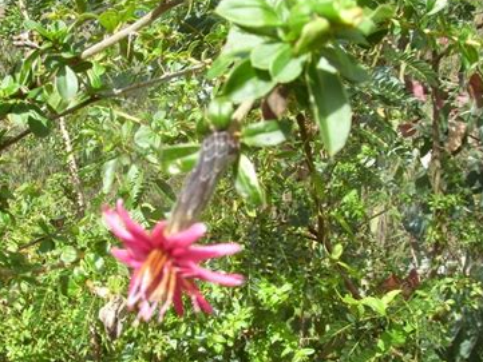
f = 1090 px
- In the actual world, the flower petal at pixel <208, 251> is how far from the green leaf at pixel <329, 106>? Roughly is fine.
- ~8 centimetres
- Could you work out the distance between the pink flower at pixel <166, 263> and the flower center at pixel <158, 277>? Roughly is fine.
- ~1 centimetre
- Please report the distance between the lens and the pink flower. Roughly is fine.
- ~47 centimetres
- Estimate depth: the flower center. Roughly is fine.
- ~48 centimetres
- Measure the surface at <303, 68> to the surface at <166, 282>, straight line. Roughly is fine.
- ~11 centimetres
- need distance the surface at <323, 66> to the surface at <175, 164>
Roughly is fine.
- ~10 centimetres
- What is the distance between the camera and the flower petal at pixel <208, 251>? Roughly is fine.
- ~47 centimetres
